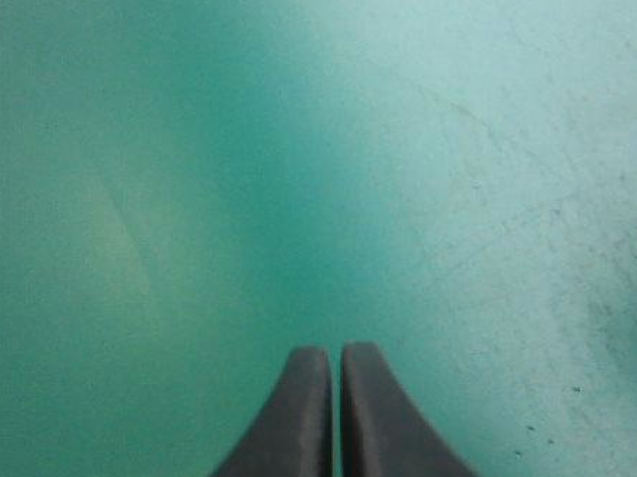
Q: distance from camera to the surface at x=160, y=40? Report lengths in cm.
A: 49.8
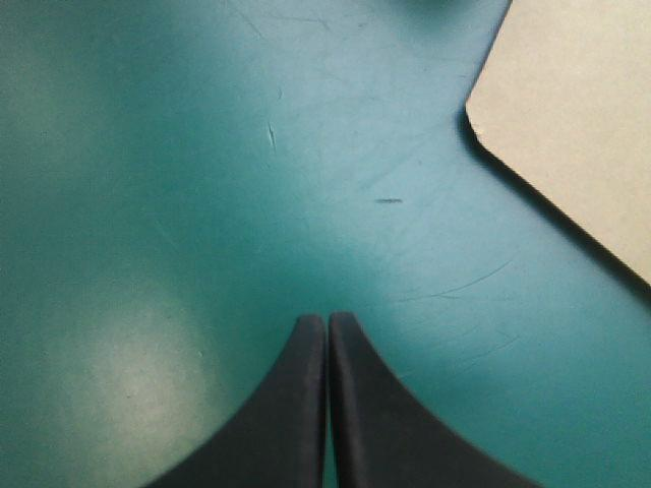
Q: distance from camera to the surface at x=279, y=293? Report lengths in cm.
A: 18.5
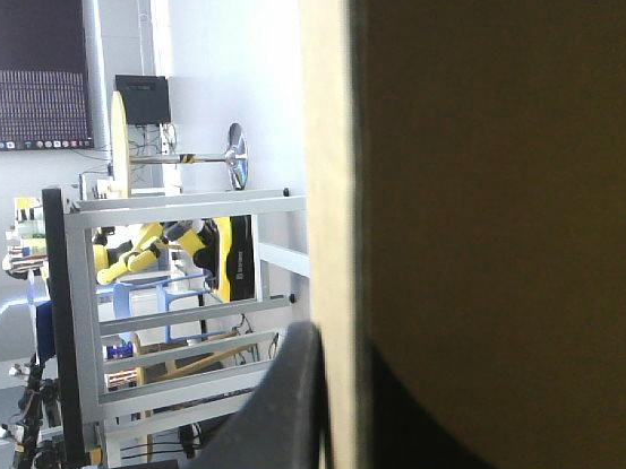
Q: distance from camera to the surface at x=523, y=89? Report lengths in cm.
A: 9.2
